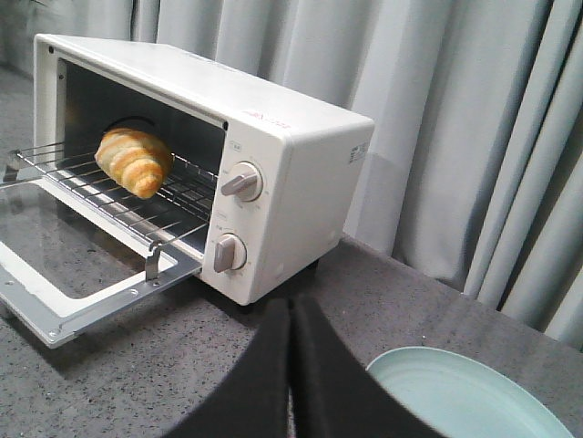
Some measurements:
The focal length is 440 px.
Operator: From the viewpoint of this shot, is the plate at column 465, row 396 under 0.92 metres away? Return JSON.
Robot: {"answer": true}
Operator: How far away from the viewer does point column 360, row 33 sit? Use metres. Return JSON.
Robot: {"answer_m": 0.687}
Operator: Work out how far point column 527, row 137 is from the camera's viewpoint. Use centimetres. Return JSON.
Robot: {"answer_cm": 56.8}
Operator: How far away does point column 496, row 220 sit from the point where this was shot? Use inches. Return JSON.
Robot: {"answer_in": 23.8}
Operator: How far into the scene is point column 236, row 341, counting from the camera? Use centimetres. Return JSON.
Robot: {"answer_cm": 43.9}
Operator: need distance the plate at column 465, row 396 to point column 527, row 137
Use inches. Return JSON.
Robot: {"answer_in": 12.9}
